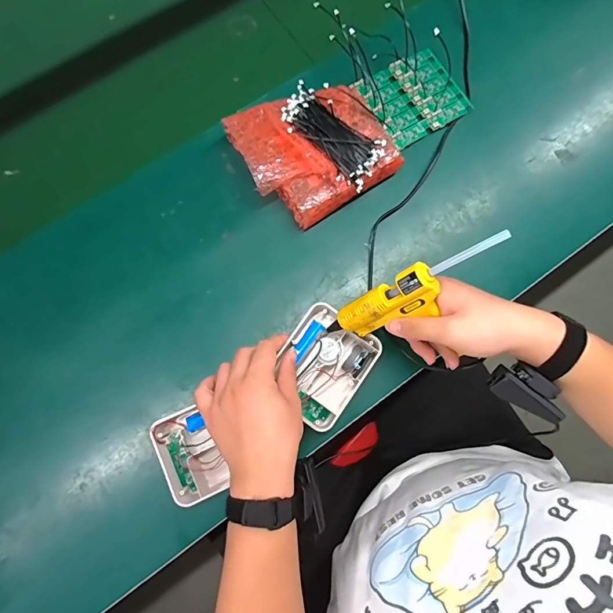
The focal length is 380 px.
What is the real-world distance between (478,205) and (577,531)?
0.40 m

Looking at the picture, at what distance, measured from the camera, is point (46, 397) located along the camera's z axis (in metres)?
0.47

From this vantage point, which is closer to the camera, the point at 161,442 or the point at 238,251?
the point at 161,442

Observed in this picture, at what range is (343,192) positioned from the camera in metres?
0.50

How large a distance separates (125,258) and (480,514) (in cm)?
50.4

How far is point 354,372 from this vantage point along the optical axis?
1.507 ft

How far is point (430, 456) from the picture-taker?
1.781 feet

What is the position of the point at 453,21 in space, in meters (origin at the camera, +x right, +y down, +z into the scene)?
(0.223, -0.432, 0.581)

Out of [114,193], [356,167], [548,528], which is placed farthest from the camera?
[114,193]

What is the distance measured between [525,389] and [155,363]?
42.3 cm

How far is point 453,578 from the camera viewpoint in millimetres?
314

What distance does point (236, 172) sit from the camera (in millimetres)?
541

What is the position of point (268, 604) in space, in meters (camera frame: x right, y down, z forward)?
(-0.033, 0.262, 0.337)

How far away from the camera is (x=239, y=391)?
15.36 inches

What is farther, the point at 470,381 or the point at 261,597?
the point at 470,381

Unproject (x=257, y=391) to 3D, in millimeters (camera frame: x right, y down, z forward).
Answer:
(-49, 85, 382)

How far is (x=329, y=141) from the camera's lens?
19.25 inches

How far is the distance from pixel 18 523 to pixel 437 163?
70.7 cm

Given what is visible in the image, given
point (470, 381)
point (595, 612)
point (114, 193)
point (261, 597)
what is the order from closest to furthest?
point (595, 612) → point (261, 597) → point (114, 193) → point (470, 381)

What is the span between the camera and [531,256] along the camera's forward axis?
0.54 m

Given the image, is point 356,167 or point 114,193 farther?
point 114,193

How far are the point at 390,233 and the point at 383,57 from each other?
26.7 centimetres

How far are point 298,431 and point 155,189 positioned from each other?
1.257 ft
